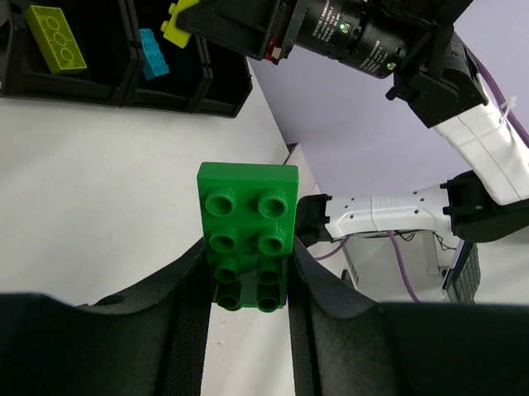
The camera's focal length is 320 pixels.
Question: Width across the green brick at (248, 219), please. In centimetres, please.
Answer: Around 3.1 cm across.

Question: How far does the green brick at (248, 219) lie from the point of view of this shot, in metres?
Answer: Looks like 0.109 m.

